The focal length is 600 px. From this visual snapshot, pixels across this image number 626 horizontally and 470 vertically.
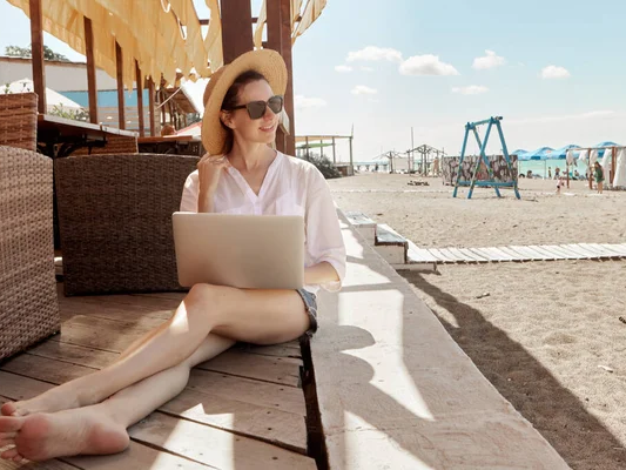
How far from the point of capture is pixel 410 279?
5019mm

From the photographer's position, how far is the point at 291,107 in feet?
15.7

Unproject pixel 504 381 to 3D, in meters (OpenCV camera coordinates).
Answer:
(0.85, 0.65, 2.64)

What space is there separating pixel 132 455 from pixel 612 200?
1489 centimetres

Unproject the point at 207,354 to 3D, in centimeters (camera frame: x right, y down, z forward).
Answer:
(-29, 33, 166)

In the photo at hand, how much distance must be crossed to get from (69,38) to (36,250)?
4.73m

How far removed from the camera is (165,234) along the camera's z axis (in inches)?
105

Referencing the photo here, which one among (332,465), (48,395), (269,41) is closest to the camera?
(332,465)

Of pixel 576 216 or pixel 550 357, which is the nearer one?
pixel 550 357

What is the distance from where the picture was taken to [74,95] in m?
18.0

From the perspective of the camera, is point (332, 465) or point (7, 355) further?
point (7, 355)

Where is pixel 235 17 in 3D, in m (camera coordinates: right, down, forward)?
(-0.34, -0.97, 2.67)

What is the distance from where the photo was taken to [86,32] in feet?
19.1

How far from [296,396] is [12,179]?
3.65 ft

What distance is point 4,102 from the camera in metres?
2.33

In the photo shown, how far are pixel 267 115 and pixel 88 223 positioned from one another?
122 centimetres

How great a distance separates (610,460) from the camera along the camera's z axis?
192cm

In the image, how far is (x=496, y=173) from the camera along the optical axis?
52.6 feet

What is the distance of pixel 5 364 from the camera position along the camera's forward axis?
5.92ft

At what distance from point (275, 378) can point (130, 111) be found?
537 inches

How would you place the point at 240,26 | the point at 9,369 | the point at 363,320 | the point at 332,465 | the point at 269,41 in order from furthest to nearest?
the point at 269,41, the point at 240,26, the point at 363,320, the point at 9,369, the point at 332,465

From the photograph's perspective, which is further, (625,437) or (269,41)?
(269,41)

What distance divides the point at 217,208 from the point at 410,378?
806 millimetres
